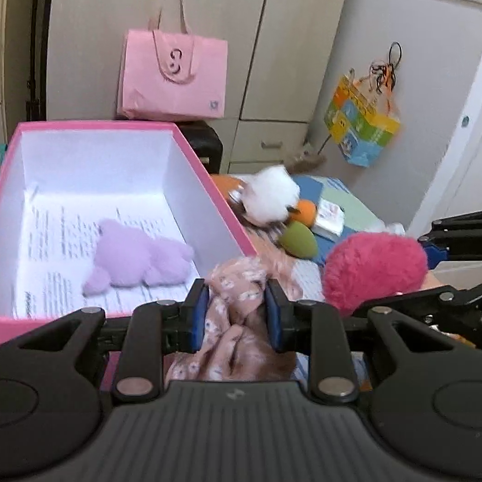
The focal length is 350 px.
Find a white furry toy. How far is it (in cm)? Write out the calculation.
Location: (271, 194)
Opposite edges: (245, 215), (293, 180)
Apparent size = sqrt((293 - 245)**2 + (215 - 180)**2) = 59 px
Actual size ~ 7.7 cm
Depth = focal length * actual size / apparent size = 350 * 7.7 / 59 = 45.7 cm
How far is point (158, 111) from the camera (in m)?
0.949
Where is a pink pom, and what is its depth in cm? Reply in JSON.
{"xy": [368, 266], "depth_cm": 17.4}
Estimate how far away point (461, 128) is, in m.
0.786
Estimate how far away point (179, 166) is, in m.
0.410
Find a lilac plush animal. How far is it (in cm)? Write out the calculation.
Location: (128, 258)
Opposite edges: (94, 256), (186, 280)
Apparent size = sqrt((186 - 94)**2 + (280 - 256)**2) = 95 px
Actual size ~ 9.4 cm
Depth = focal length * actual size / apparent size = 350 * 9.4 / 95 = 34.6 cm
